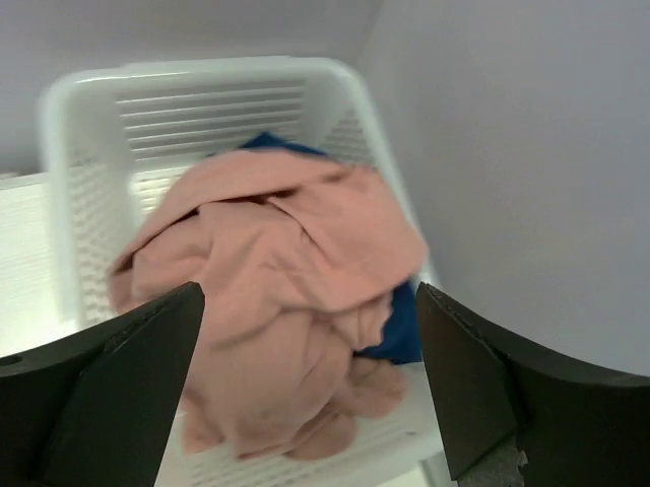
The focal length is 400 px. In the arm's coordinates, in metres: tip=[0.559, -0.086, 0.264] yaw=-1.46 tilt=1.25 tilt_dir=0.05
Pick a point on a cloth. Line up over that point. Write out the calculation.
Cloth: pixel (297, 271)
Going straight down, the gripper lands at: (280, 335)
Gap right in the picture ≈ 0.006 m
Gap up in the picture ≈ 0.040 m
Picture right, in the arm's axes = (cos(yaw), sin(yaw)) = (cos(-1.46), sin(-1.46)) = (0.111, -0.994)
Picture up, in the arm's axes = (-sin(yaw), cos(yaw)) = (0.994, 0.111)
Move = gap right × picture right + gap up × picture up = 0.006 × (0.111, -0.994) + 0.040 × (0.994, 0.111) = (0.040, -0.002) m
New position = tip + move = (0.559, -0.086) + (0.040, -0.002) = (0.599, -0.088) m
Distance to move = √(0.040² + (-0.002)²) = 0.040 m
Lined up before the move (within 0.02 m)? 0.040 ≥ 0.02, so no
